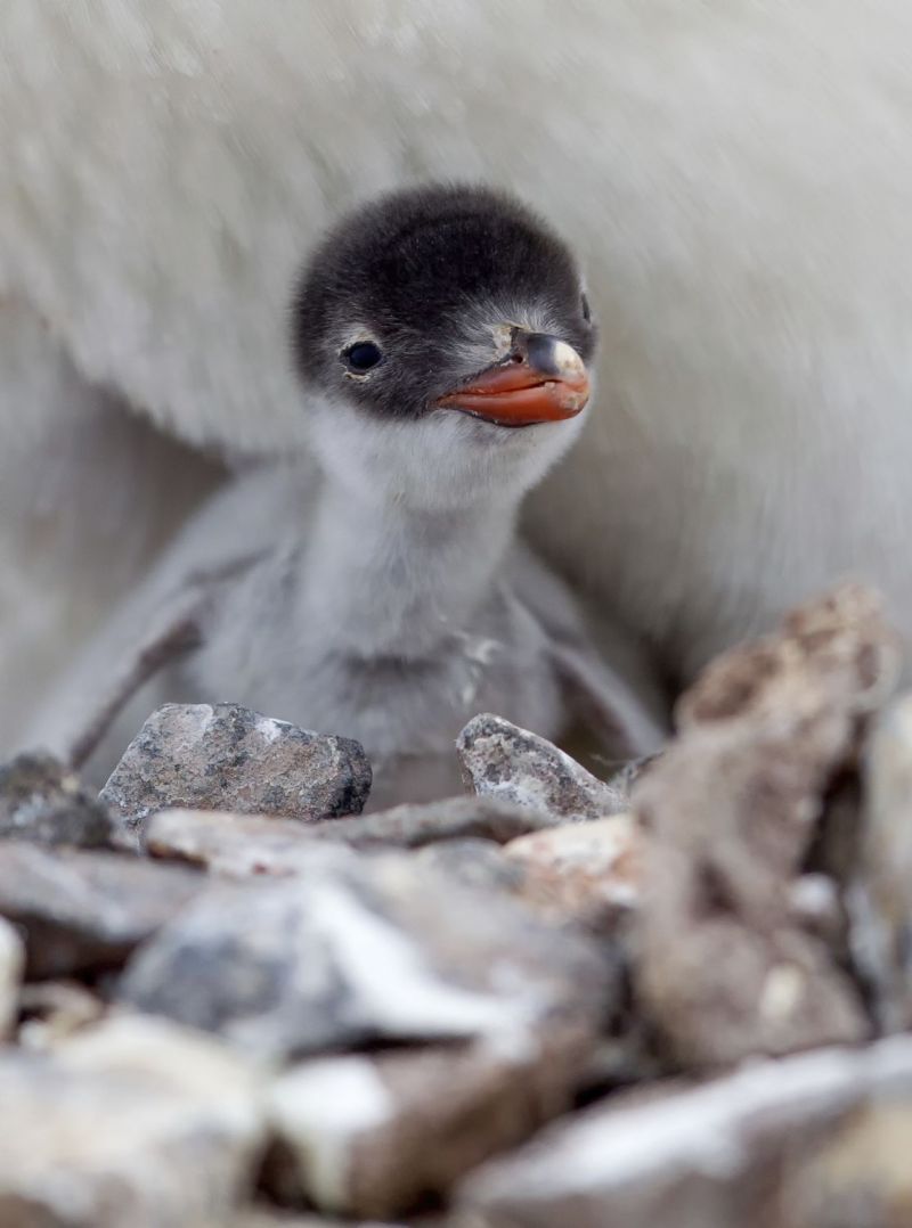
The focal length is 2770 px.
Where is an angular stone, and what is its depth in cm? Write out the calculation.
Position in the image: (366, 963)
Endpoints: (135, 959), (613, 963)
Apparent size = sqrt((613 - 135)^2 + (963 - 959)^2) = 478 px
True size: about 7.0 cm
Distance = focal length * true size / apparent size = 2770 * 7.0 / 478 = 40.6 cm
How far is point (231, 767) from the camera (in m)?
0.552
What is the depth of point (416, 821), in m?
0.466
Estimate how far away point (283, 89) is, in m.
0.571
